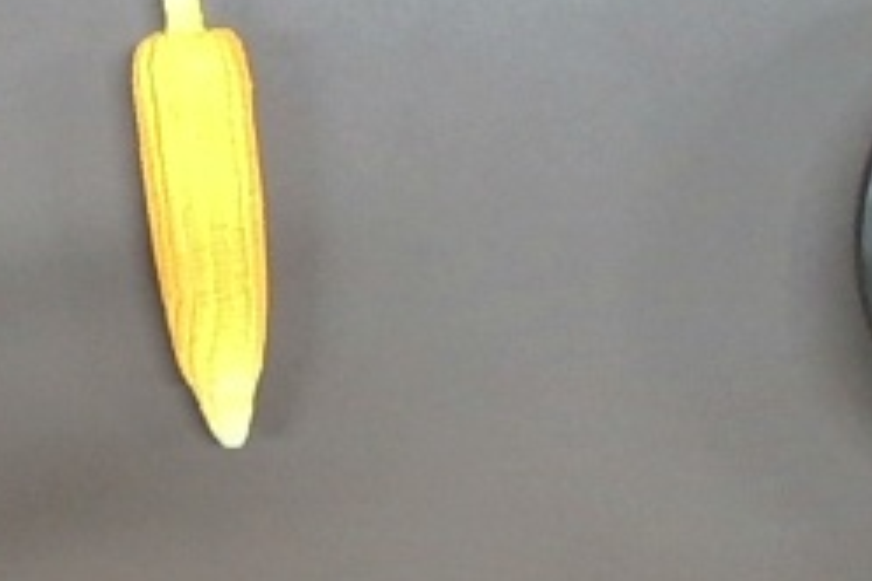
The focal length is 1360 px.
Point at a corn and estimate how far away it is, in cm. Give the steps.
Position in the image: (187, 71)
Opposite edges: (149, 208), (260, 196)
Size in pixels = sqrt((260 - 149)^2 + (208 - 196)^2) = 112 px
Physical size: about 4.6 cm
Depth = focal length * physical size / size in pixels = 1360 * 4.6 / 112 = 55.9 cm
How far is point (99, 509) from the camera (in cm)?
62.8
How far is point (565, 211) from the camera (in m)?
0.597
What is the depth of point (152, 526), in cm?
63.0
